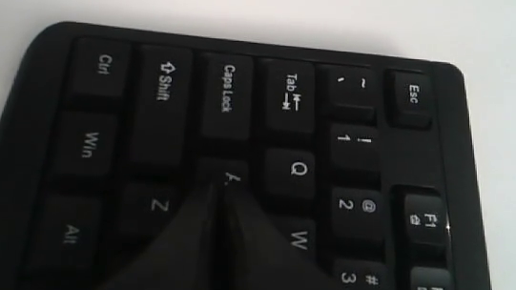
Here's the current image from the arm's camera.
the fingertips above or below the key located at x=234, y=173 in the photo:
below
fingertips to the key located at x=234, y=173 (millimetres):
20
